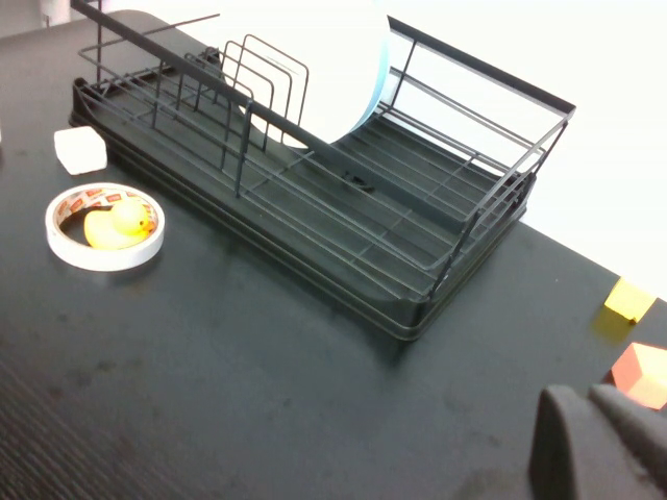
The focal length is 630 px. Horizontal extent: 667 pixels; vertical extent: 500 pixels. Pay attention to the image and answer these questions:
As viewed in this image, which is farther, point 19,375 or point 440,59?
point 440,59

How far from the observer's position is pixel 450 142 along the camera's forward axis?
802 millimetres

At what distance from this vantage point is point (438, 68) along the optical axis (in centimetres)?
77.6

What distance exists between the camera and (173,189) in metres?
0.607

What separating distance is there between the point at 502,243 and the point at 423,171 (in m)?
0.130

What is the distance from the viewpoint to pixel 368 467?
0.442 meters

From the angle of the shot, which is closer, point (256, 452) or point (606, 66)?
point (256, 452)

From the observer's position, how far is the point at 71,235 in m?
0.527

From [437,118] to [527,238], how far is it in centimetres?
20.5

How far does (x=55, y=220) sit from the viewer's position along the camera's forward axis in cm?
51.1

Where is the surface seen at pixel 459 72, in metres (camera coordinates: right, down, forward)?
(0.153, -0.230, 0.764)

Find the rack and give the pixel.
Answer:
(417, 314)

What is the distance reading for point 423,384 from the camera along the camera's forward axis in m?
0.509

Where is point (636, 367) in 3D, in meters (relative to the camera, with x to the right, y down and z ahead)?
(0.261, 0.089, 0.546)

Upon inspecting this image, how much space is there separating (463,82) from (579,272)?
26.6cm

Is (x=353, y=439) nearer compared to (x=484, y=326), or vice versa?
(x=353, y=439)

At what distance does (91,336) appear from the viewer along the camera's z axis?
46.2cm

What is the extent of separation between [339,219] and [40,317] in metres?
0.288
